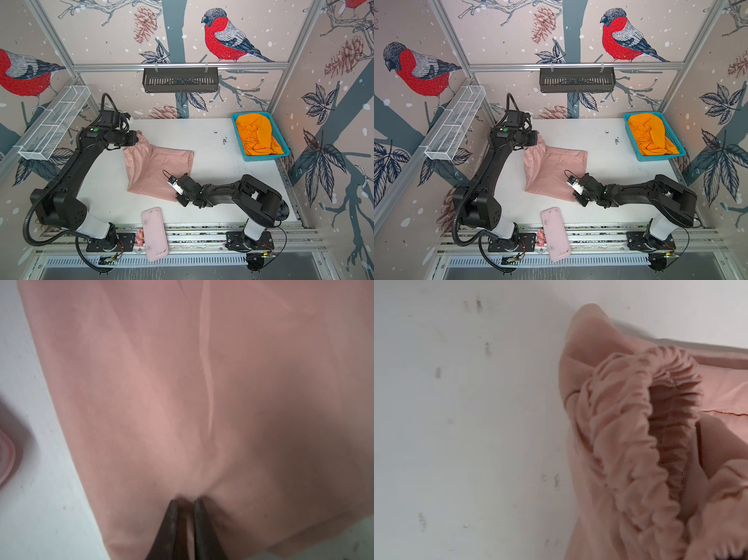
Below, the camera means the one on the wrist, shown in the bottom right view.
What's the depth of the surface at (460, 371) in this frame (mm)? Close to 337 millimeters.
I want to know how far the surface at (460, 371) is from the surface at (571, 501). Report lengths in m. Around 0.134 meters.
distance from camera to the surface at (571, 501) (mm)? That's 321 millimeters.
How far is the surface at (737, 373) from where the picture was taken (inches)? That's 11.5 inches.
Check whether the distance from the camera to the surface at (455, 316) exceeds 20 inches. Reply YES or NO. NO
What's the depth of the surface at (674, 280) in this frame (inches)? 12.8 inches from the camera.
